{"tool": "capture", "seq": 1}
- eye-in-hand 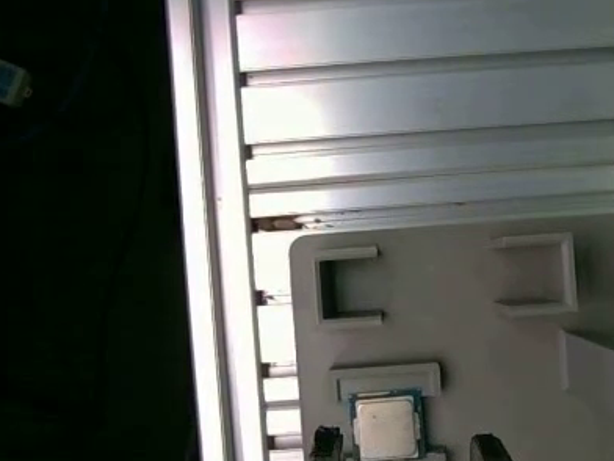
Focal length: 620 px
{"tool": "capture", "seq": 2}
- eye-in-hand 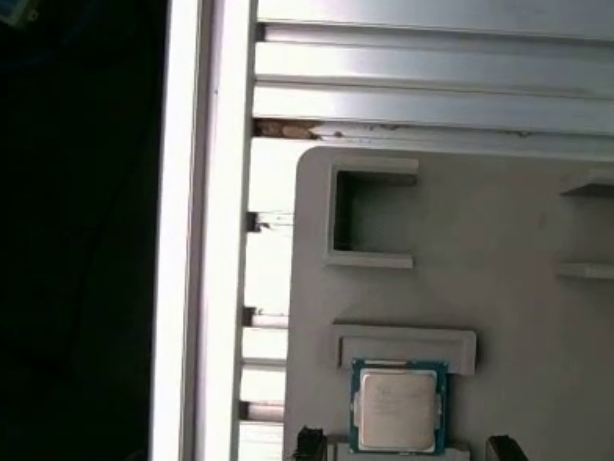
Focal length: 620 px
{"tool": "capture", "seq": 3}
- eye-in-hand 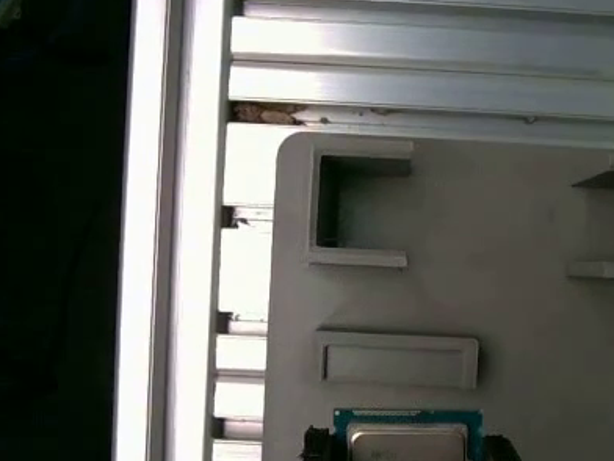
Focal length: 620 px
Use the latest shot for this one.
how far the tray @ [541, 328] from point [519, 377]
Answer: About 0.02m, straight-line.
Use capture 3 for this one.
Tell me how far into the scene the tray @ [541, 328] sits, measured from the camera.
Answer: About 0.22m.
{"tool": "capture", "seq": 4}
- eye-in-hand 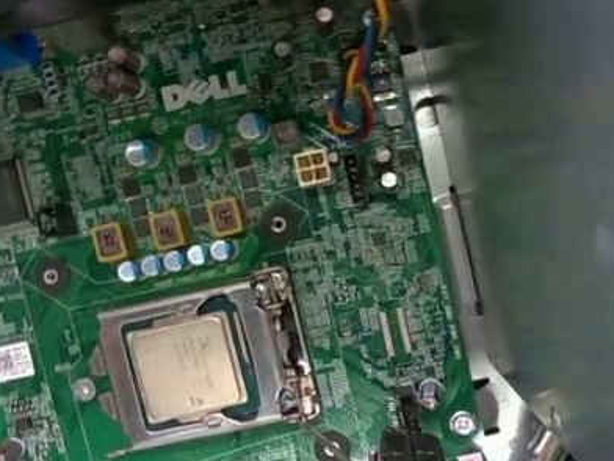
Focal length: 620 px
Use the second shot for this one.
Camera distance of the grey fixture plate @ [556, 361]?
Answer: Somewhere near 0.24m.
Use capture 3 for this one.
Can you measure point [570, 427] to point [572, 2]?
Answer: Roughly 0.16m.
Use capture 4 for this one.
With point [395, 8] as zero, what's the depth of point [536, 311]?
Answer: Roughly -0.08m.
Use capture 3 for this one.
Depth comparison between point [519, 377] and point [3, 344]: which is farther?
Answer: Point [3, 344] is deeper.
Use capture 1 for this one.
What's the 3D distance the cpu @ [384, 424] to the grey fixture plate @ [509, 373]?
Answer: approx 0.07m
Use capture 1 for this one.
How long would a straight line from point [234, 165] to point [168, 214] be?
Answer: My estimate is 0.89m.
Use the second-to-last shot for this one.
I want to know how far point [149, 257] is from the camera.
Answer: It's about 0.24m away.
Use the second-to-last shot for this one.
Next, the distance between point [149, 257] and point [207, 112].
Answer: 0.06m or so.
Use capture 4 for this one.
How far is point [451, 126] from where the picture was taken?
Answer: Its depth is about 0.18m.
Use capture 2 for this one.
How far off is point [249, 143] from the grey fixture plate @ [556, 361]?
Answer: The distance is about 0.16m.
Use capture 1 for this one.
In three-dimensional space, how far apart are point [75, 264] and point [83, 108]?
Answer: Approximately 0.29m.
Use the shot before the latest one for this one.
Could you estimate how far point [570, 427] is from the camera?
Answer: Its depth is about 0.22m.
